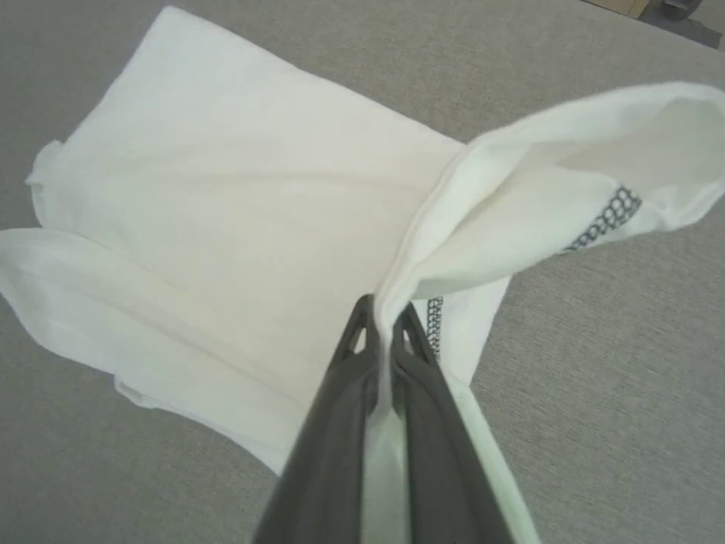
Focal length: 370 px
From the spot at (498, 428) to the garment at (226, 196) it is 18.2 cm.
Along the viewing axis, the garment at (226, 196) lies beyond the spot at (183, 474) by 3.0 cm.
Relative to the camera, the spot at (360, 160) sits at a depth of 20.7 cm.
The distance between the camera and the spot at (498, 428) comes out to 16.9 cm.
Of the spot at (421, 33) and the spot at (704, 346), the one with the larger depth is the spot at (421, 33).
